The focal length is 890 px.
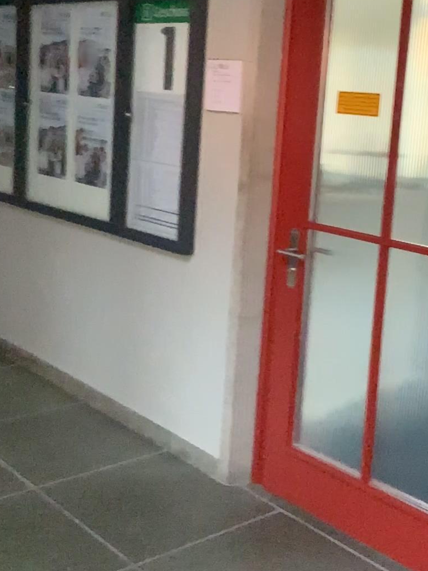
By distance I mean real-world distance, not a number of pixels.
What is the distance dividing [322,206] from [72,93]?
53.3 inches

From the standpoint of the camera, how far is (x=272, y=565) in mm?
3095

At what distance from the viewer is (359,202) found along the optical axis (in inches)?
160

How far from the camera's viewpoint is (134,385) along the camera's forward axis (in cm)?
420

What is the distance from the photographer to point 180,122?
369 centimetres

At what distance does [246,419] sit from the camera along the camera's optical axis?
3.63 m

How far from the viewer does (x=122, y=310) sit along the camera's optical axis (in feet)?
13.8

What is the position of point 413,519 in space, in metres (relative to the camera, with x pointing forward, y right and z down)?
(3.05, 0.67, 0.78)

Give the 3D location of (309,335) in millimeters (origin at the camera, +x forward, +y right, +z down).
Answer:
(3589, 384, 200)

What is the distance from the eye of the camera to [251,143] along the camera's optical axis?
3386 mm

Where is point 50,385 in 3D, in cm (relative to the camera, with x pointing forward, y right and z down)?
(463, -83, 51)

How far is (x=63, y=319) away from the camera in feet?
15.1

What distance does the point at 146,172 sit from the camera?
3937 mm
